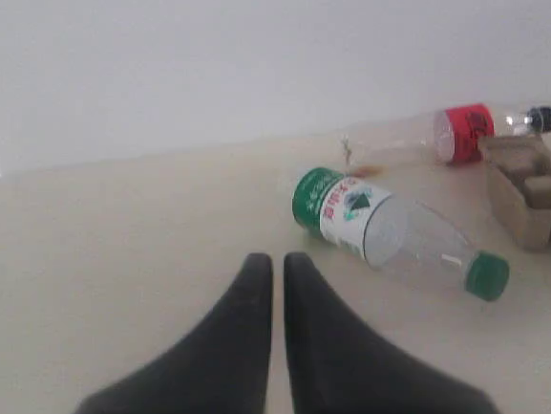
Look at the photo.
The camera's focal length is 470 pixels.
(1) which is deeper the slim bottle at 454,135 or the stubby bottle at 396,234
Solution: slim bottle
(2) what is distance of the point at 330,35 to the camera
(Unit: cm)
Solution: 61.8
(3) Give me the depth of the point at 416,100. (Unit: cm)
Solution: 67.0
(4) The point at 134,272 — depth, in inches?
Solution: 18.2
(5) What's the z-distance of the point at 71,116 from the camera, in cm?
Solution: 68.2
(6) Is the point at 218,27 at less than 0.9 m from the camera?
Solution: yes
